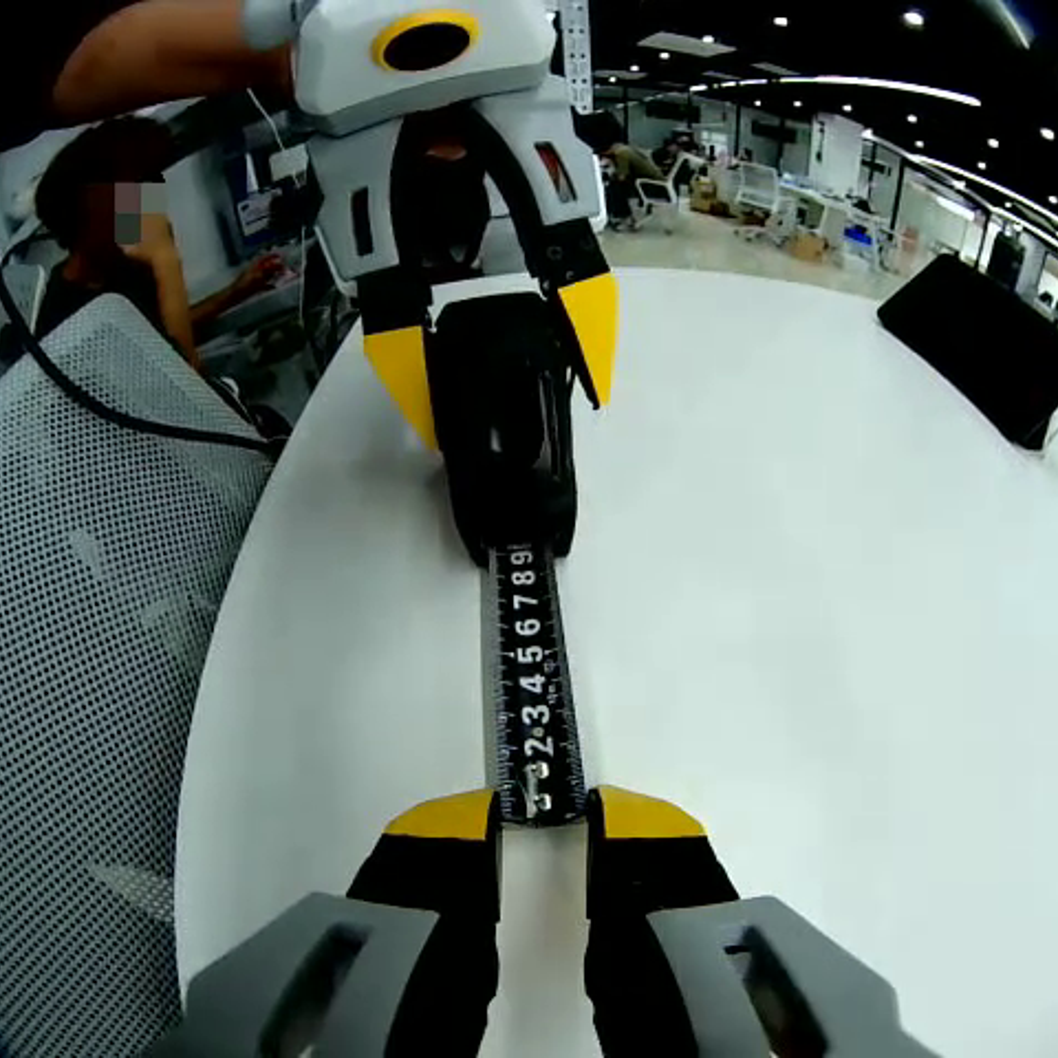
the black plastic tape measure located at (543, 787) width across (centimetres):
2.3
